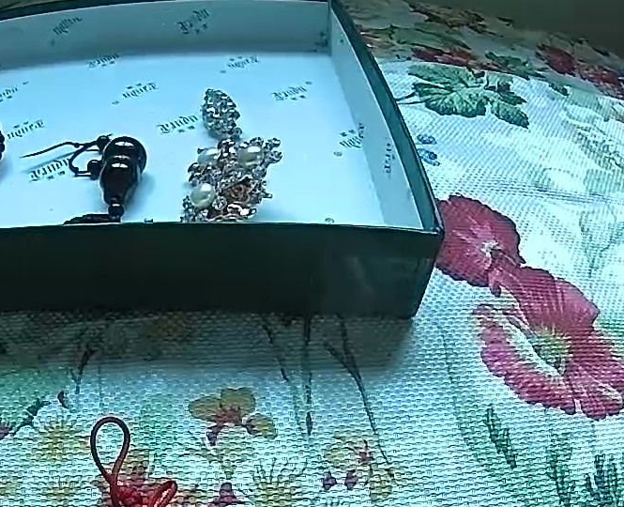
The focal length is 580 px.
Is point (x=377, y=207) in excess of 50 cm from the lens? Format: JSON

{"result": false}

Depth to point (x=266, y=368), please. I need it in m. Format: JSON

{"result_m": 0.161}

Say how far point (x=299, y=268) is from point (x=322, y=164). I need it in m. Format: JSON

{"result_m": 0.084}

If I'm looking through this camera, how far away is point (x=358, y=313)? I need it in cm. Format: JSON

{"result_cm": 17.7}

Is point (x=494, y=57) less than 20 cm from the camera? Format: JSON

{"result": false}

